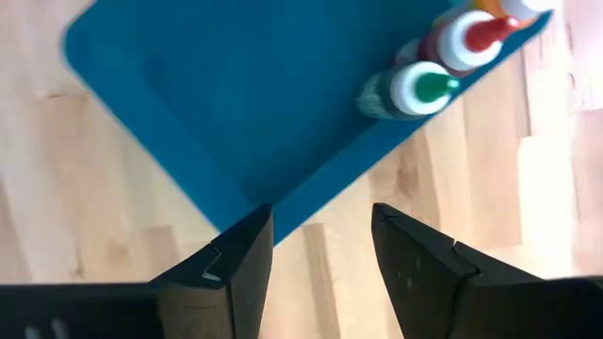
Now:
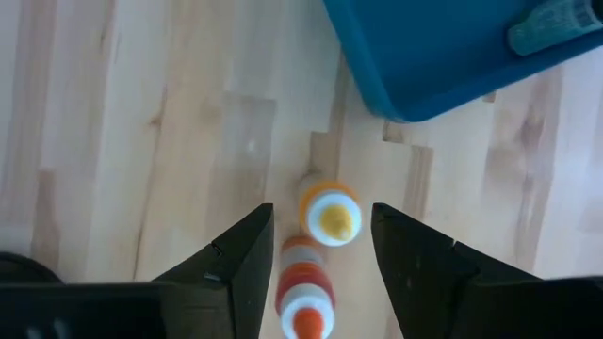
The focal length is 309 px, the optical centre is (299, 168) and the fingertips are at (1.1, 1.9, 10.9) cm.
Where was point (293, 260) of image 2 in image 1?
out of view
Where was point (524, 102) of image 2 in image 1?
[394, 156]
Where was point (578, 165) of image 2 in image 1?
[460, 196]
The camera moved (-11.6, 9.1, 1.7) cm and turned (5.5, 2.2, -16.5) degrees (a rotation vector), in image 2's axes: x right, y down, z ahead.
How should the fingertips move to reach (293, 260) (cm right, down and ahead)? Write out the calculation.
Same point in image 1: out of view, so can't triangulate
Depth: about 19.9 cm
Right of the camera = (x - centre x) * depth / focal length = (293 - 299) * 19.9 / 309 = -0.4 cm
Down from the camera = (y - centre y) * depth / focal length = (260 - 168) * 19.9 / 309 = 5.9 cm
From the fingertips = (right, down, depth) - fingertips = (-0.4, 5.9, 19.9) - (1.1, 1.9, 10.9) = (-1.5, 4.0, 9.0) cm
Between the fingers? no
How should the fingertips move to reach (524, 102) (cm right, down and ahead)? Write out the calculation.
Same point in image 1: (394, 156)
Lens distortion: small
Corrected for the turn = (394, 156) rotated by (-5.5, -2.2, 16.5) degrees = (377, 211)
Shift in x = 377 - 524 = -147 px
Pixels from centre = 377 - 299 = 78 px
Depth = (focal length * move right - pixels from centre * move ahead) / shift = (309 * (-11.6) - 78 * 1.7) / (-147) = (-3584.4 - 132.6) / (-147) = -3717 / (-147) = 25.3 cm
Right of the camera: about 18.7 cm
Down from the camera: about -5.5 cm
From the fingertips = (right, down, depth) - fingertips = (18.7, -5.5, 25.3) - (1.1, 1.9, 10.9) = (17.6, -7.4, 14.4) cm
Between the fingers? no
